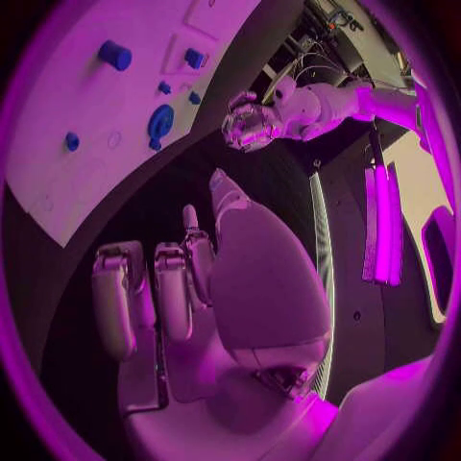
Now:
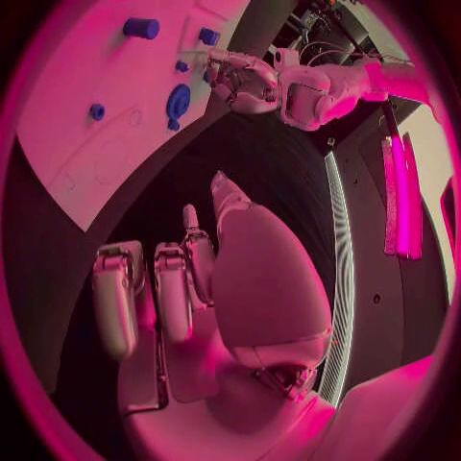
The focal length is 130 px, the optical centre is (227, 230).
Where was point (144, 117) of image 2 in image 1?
[123, 139]
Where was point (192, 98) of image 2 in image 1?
[176, 118]
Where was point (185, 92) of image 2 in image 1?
[168, 113]
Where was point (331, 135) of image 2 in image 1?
[317, 157]
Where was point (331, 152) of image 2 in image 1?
[316, 173]
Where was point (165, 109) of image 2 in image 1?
[146, 129]
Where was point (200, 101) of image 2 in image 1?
[184, 121]
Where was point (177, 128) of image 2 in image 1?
[158, 147]
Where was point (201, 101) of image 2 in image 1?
[185, 120]
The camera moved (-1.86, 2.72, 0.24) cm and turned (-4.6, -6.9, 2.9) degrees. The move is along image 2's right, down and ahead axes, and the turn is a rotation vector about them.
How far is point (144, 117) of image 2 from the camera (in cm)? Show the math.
In image 1: (123, 139)
Lens distortion: too large to triangulate
Depth ≈ 16.0 cm
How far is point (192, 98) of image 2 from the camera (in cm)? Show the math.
In image 1: (176, 118)
Lens distortion: too large to triangulate
Depth ≈ 24.6 cm
